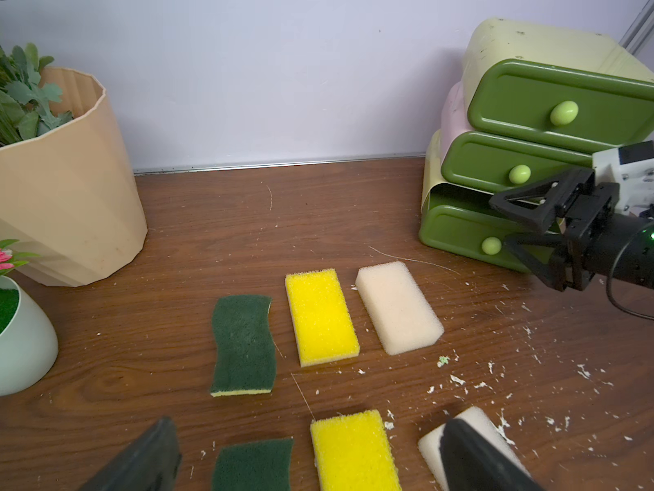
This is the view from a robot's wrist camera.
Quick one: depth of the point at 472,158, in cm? It's about 40.1 cm away.
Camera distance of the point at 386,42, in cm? The camera is 50.7 cm from the point at 386,42.
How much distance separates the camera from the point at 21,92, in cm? The camera is 26.8 cm from the point at 21,92.
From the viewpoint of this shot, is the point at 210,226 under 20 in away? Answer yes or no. Yes.
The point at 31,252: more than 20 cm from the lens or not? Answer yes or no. Yes.
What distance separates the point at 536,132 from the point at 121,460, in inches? Estimated: 17.4 in.
